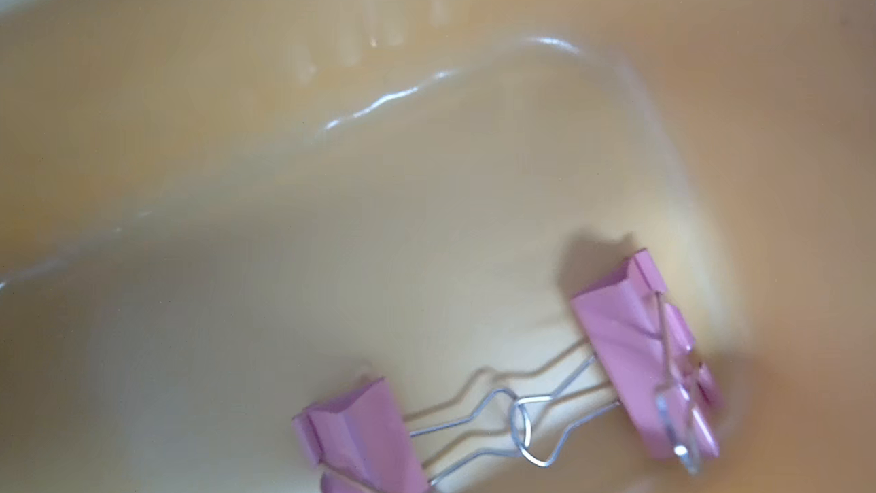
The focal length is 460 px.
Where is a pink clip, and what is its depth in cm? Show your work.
Position in the image: (641, 335)
Opposite edges: (608, 276), (703, 454)
Apparent size = √((703 - 608)² + (454 - 276)²) = 202 px
Actual size ≈ 5.7 cm
Distance = focal length · actual size / apparent size = 460 · 5.7 / 202 = 13.0 cm
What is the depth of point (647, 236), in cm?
14.4
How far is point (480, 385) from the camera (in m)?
0.140
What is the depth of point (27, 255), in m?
0.123
